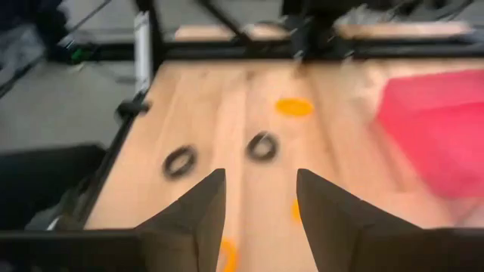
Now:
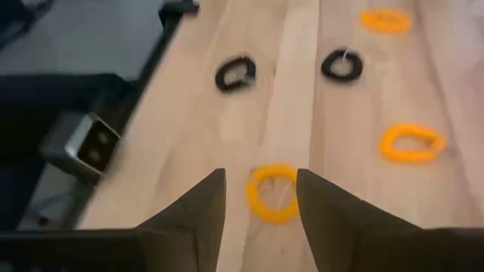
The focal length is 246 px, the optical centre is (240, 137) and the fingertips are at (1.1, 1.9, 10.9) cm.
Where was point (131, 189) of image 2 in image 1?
out of view
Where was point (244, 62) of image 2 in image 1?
[187, 151]
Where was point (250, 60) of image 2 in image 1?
[192, 149]
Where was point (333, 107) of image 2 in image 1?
[256, 183]
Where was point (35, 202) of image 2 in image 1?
out of view
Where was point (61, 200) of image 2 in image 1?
out of view
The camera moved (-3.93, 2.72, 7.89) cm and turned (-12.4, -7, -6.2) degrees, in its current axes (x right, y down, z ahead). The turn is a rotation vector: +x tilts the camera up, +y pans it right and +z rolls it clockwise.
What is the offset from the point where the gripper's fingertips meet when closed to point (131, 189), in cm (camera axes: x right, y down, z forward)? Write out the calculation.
Same point in image 1: out of view, so can't triangulate
Depth ≈ 23.1 cm
Right of the camera = (x - centre x) * depth / focal length = (131 - 240) * 23.1 / 246 = -10.2 cm
Down from the camera = (y - centre y) * depth / focal length = (189 - 137) * 23.1 / 246 = 4.9 cm
From the fingertips = (right, down, depth) - fingertips = (-10.2, 4.9, 23.1) - (1.1, 1.9, 10.9) = (-11.3, 3.0, 12.2) cm
Between the fingers? no
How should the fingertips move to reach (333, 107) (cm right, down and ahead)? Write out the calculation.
Same point in image 1: (256, 183)
Lens distortion: small
With the camera's turn undone = (256, 183) rotated by (12.4, 7, 6.2) degrees = (284, 133)
Parallax in x = 284 - 333 = -49 px
Pixels from centre = 284 - 240 = 44 px
Depth = (focal length * move right - pixels from centre * move ahead) / parallax = (246 * (-3.93) - 44 * 7.89) / (-49) = (-966.78 - 347.16) / (-49) = -1313.94 / (-49) = 26.8 cm
Right of the camera = (x - centre x) * depth / focal length = (333 - 240) * 26.8 / 246 = 10.1 cm
Down from the camera = (y - centre y) * depth / focal length = (107 - 137) * 26.8 / 246 = -3.3 cm
From the fingertips = (right, down, depth) - fingertips = (10.1, -3.3, 26.8) - (1.1, 1.9, 10.9) = (9.0, -5.2, 15.9) cm
Between the fingers? no
